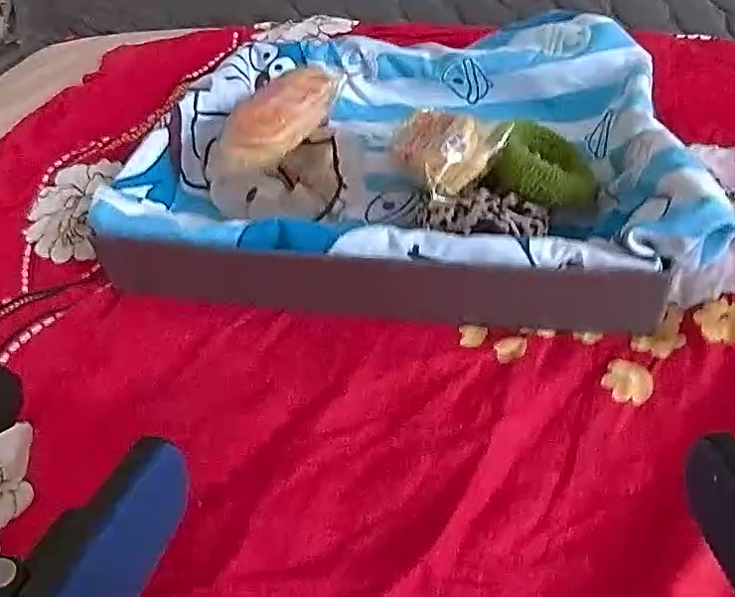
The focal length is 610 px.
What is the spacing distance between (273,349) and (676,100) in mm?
339

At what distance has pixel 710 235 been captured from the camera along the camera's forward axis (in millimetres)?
223

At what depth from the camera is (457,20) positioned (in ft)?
2.023

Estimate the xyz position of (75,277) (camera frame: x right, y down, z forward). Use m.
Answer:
(-0.186, -0.011, 0.357)

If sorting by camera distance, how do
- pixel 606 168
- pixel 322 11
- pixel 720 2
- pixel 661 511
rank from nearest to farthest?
pixel 661 511 → pixel 606 168 → pixel 720 2 → pixel 322 11

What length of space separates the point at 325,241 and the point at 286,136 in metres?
0.081

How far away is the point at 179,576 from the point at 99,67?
577mm

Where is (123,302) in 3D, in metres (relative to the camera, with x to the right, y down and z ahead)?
(-0.140, 0.004, 0.332)

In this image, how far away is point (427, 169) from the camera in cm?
29.2

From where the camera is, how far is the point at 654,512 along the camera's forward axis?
0.636 ft

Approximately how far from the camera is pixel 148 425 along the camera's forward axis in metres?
0.264

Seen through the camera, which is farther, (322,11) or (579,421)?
(322,11)

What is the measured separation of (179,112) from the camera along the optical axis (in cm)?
37.5

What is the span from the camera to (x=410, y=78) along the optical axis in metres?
0.428

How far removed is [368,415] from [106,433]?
125 mm

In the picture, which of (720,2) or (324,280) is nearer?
(324,280)

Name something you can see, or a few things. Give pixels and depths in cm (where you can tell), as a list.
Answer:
- blue cartoon cloth (545, 67): 37.8 cm
- wrapped round pastry (277, 126): 31.8 cm
- shallow grey box (376, 285): 27.9 cm
- green knitted ring (540, 161)

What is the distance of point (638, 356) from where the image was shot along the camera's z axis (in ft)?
0.806
